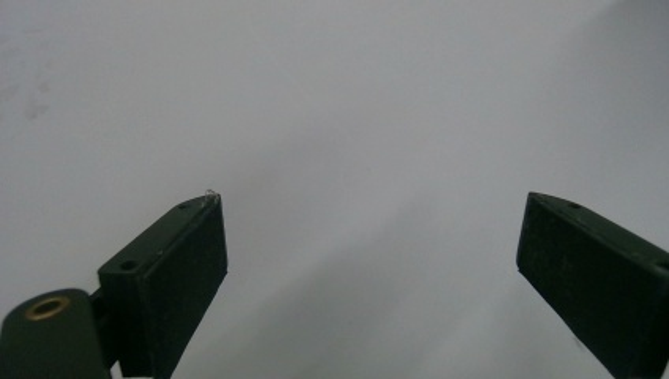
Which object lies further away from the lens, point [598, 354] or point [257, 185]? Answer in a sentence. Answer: Point [257, 185] sits farther back.
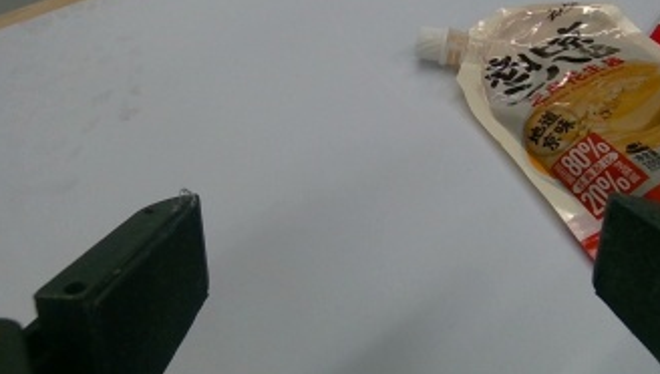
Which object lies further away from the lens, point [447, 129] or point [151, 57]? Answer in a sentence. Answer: Point [151, 57] sits farther back.
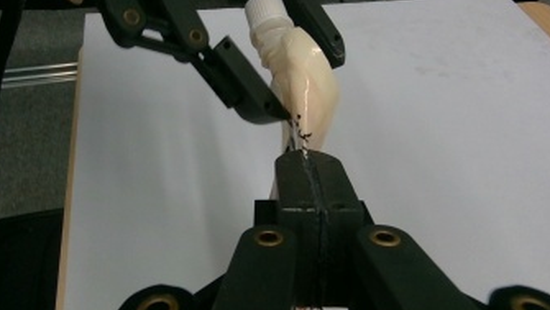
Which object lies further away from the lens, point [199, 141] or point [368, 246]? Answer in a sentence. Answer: Point [199, 141] sits farther back.
